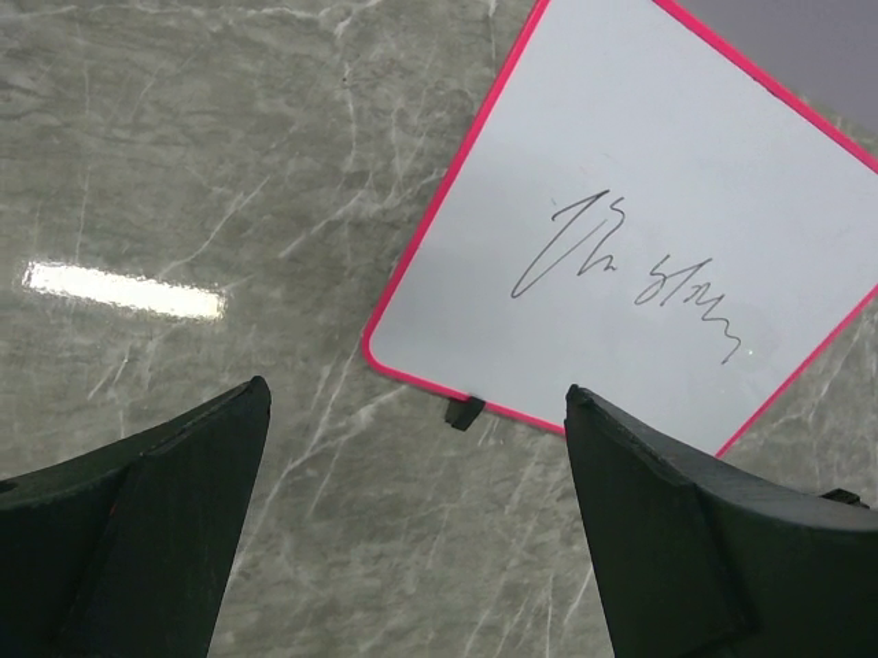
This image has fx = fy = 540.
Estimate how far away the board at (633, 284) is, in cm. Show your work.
Physical size ≈ 27.8 cm
Edges: (557, 429), (751, 63)
Size in pixels = √((751 − 557)² + (429 − 63)²) = 414 px
Distance = focal length × physical size / size in pixels = 540 × 27.8 / 414 = 36.3 cm
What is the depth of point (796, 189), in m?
0.357
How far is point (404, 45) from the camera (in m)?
0.426
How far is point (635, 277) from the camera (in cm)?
37.2
